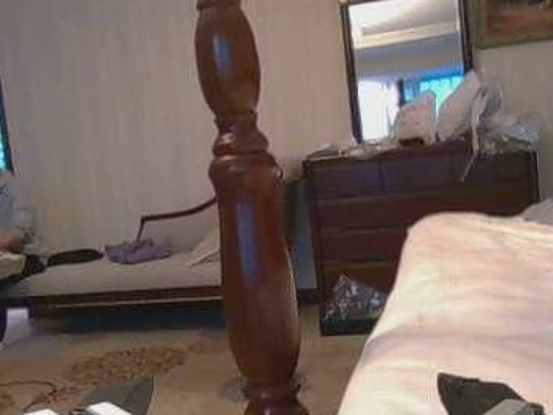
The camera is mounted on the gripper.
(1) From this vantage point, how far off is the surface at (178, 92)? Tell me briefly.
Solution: It's about 3.84 m away.
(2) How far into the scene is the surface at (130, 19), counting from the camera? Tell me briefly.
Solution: That's 3.88 m.
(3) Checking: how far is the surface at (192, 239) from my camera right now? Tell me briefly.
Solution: I'd say 3.80 m.
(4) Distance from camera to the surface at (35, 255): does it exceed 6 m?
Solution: No
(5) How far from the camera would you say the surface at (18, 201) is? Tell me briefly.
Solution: Looks like 3.40 m.
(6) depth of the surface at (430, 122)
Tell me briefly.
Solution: The surface at (430, 122) sits about 3.22 m away.
